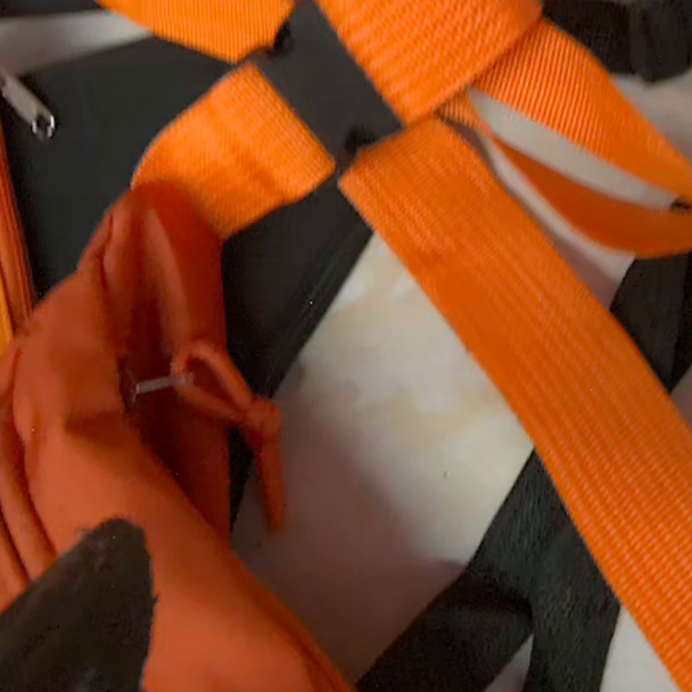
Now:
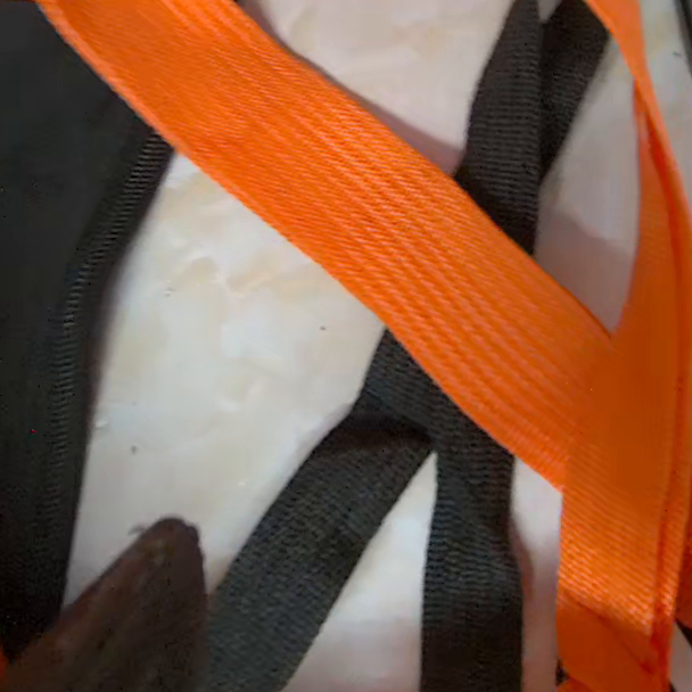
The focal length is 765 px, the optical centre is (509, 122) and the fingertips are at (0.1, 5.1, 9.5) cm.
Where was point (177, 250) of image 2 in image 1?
[327, 366]
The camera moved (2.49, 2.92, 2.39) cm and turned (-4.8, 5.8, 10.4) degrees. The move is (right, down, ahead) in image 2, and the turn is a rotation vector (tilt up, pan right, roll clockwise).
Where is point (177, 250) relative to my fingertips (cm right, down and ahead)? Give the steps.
In image 1: (327, 366)
Lens distortion: small
With the camera's turn undone = (327, 366) rotated by (4.8, -5.8, -10.4) degrees = (291, 338)
Shift in x = 291 − 177 = 114 px
Pixels from centre = 291 − 509 = -218 px
Depth = (focal length × move right − pixels from centre × move ahead) ÷ shift = (765 × 2.49 − (-218) × 2.39) ÷ 114 = (1904.85 − (-521.02)) ÷ 114 = 2425.87 ÷ 114 = 21.3 cm
Right of the camera ≈ -9.2 cm
Down from the camera ≈ 3.3 cm
Offset = (right, down, depth) − fingertips = (-9.2, 3.3, 21.3) − (0.1, 5.1, 9.5) = (-9.3, -1.8, 11.8) cm
If I closed now, would that point be between the fingertips? no
